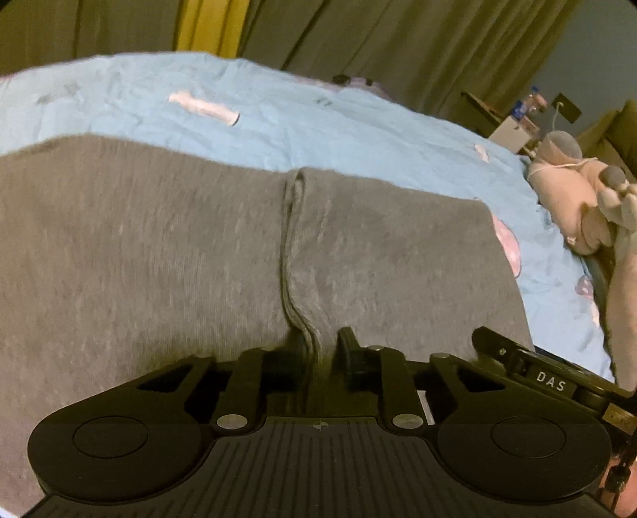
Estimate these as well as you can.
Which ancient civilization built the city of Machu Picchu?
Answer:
Machu Picchu was built by the Inca civilization.
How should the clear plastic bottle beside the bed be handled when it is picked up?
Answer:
It should be gripped gently around its body and kept upright so that it is neither crushed nor spilled.
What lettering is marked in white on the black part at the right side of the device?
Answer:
The white lettering reads "DAS".
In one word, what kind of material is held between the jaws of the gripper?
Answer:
Fabric
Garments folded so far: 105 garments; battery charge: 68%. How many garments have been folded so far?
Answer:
So far, 105 garments have been folded.
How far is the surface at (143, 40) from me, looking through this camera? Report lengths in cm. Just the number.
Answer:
62.4
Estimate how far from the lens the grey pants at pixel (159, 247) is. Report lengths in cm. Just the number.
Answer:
15.3
